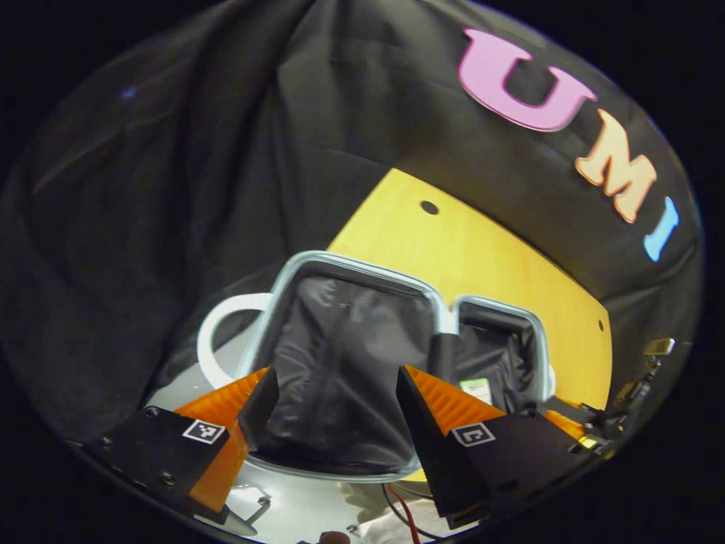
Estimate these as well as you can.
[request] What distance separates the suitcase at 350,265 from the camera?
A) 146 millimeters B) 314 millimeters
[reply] B)
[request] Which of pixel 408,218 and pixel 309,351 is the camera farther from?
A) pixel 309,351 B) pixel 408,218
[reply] B)
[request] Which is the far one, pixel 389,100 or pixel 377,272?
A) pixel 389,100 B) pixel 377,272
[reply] A)
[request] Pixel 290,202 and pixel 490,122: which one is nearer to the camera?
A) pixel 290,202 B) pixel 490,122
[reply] B)
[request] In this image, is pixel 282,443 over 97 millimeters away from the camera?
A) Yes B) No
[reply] A)
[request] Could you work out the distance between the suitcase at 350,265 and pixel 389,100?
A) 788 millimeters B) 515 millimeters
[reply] B)
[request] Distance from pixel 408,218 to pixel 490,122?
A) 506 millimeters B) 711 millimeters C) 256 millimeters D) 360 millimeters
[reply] D)
